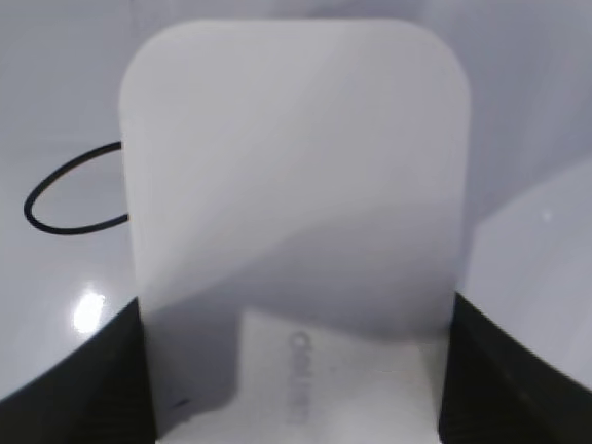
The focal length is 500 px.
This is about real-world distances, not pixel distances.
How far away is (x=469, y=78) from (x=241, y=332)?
93mm

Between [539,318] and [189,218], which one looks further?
[539,318]

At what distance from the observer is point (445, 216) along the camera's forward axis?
90 mm

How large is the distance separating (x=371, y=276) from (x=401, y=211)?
14 millimetres

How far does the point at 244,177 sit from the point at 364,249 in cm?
2.5

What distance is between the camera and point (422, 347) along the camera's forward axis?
0.323 feet

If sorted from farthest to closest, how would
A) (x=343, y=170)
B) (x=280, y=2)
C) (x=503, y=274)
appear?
(x=503, y=274) → (x=280, y=2) → (x=343, y=170)

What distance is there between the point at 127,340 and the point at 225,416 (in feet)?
0.09

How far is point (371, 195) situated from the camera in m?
0.09

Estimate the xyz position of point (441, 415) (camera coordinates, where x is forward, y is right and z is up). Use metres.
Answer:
(0.106, 0.030, -0.040)

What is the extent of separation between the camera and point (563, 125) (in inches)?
5.63

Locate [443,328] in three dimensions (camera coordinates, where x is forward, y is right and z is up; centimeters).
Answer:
(10.0, 2.9, -2.1)

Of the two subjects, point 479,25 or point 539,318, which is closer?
point 479,25

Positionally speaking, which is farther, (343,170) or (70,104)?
(70,104)

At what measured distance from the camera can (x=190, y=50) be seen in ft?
0.27

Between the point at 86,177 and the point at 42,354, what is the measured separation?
0.06m

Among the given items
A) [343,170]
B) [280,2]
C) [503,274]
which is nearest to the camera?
[343,170]

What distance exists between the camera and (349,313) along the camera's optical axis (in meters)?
0.10

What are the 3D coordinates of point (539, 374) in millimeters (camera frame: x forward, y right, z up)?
(81, 39, -24)

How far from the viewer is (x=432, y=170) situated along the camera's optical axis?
3.43 inches

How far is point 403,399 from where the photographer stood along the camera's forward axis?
102 millimetres

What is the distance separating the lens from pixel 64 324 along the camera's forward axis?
0.16m
